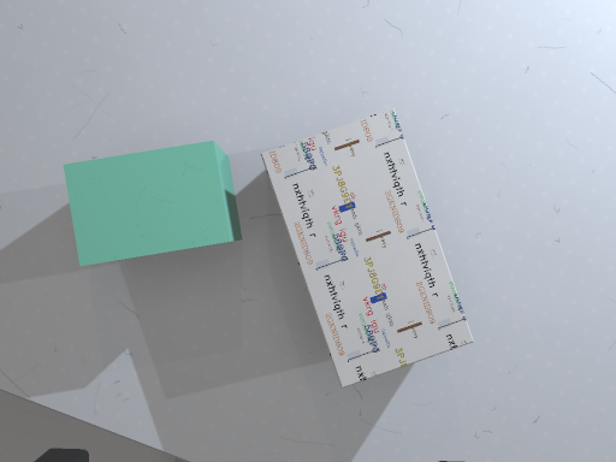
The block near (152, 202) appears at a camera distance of 0.275 meters.
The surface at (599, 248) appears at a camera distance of 0.342 meters.
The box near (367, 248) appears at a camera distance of 0.275 meters.
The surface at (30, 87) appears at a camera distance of 0.334 meters.
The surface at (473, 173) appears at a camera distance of 0.341 meters.
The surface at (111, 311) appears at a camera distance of 0.335 meters.
